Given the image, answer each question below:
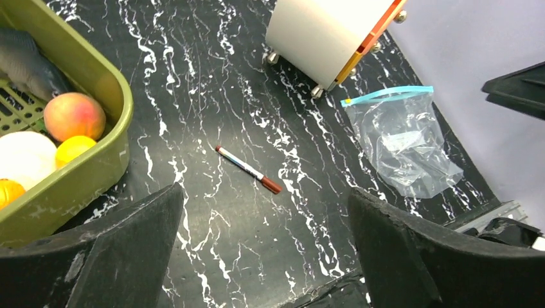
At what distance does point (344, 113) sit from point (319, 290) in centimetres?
38.5

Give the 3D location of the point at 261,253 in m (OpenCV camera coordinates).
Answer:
(-0.009, 0.158, 0.453)

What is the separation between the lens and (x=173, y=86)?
0.531m

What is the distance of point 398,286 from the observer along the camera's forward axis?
3.62 inches

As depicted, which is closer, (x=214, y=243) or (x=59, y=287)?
(x=59, y=287)

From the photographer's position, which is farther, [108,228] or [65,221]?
[65,221]

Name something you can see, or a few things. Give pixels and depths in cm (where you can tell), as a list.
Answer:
- yellow fruit (74, 147): 34.1 cm
- white ball (22, 157): 34.8 cm
- orange fruit (9, 191)
- grey fish (26, 64): 39.4 cm

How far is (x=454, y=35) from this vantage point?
734mm

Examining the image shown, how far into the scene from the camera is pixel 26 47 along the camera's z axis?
0.395m

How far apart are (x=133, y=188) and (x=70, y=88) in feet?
0.578

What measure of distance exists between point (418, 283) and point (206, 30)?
0.651m

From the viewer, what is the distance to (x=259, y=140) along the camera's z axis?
0.540 m

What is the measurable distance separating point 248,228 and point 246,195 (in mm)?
58

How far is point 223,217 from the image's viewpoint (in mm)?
457

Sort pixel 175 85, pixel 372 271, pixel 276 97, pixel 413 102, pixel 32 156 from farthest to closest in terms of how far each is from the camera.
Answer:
pixel 413 102 > pixel 276 97 > pixel 175 85 > pixel 32 156 > pixel 372 271

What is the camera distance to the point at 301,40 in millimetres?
510

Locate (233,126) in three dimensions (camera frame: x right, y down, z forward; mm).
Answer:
(-65, -59, 536)

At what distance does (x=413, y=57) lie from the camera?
2.719 feet
